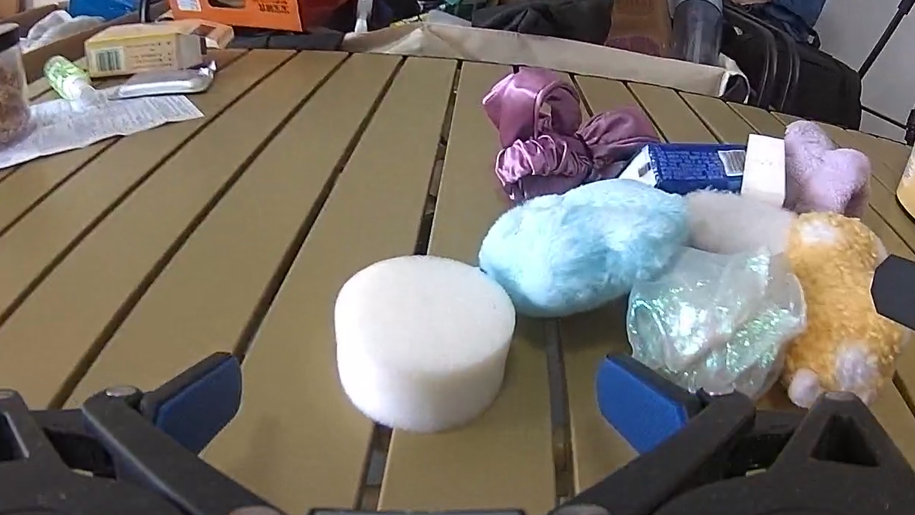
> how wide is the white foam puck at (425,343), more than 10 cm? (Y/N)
N
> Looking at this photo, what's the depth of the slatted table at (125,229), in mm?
The camera is 272 mm from the slatted table at (125,229).
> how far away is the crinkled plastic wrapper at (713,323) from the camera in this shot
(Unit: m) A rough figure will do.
Somewhere near 0.16 m.
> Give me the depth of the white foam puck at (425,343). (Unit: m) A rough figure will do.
0.17 m, roughly.
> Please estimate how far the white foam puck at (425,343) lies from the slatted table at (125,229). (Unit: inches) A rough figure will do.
I get 8 in.
